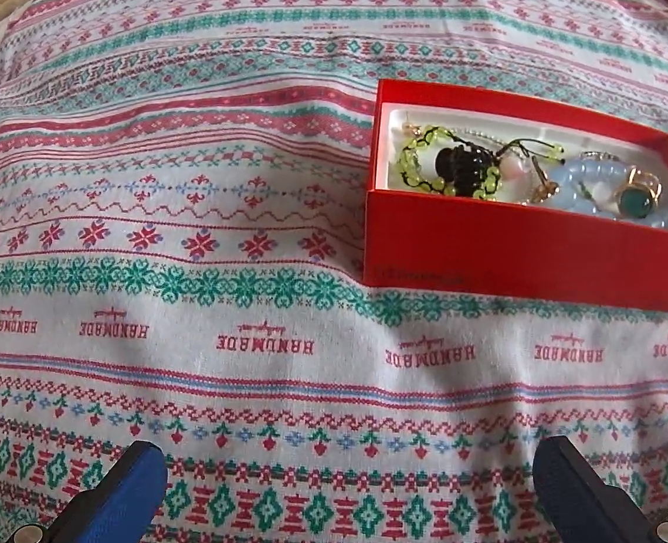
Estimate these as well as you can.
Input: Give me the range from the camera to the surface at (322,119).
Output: Somewhere near 25.7 centimetres.
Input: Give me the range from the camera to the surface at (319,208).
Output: Somewhere near 21.4 centimetres.
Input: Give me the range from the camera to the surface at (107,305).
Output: Somewhere near 18.0 centimetres.
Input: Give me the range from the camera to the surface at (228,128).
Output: Somewhere near 24.5 centimetres.
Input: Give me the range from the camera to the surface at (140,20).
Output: Somewhere near 37.2 centimetres.
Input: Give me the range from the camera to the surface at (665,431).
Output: Somewhere near 14.6 centimetres.
